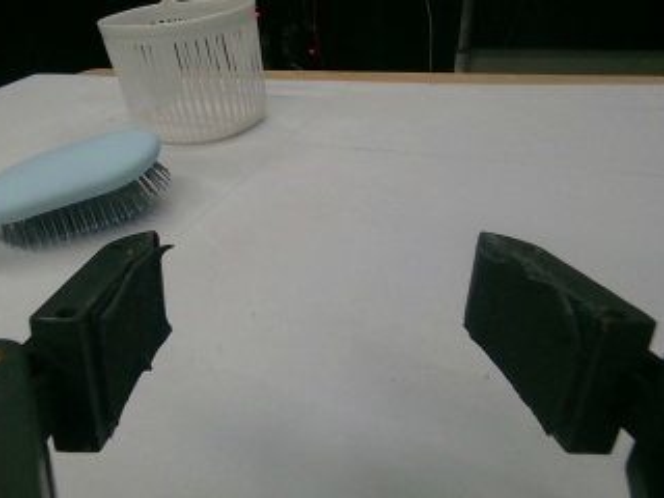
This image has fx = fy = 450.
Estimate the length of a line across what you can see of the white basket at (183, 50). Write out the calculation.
Real size ~ 11.3 cm
Opposite edges: (119, 79), (259, 61)
Apparent size = sqrt((259 - 119)**2 + (79 - 61)**2) = 141 px
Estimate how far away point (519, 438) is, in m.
0.143
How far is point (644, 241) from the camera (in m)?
0.210
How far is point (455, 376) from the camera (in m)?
0.165
